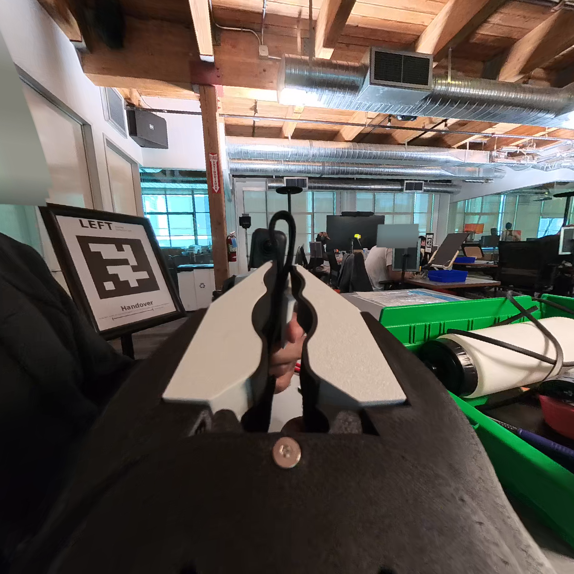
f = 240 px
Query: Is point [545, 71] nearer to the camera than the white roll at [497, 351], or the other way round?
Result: the white roll at [497, 351]
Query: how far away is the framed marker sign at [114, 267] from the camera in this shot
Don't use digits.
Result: fifty-seven centimetres
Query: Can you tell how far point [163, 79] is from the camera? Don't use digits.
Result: two hundred sixty-two centimetres
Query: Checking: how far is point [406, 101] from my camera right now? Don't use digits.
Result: two hundred sixty centimetres
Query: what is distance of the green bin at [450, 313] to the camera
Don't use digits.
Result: thirty-three centimetres
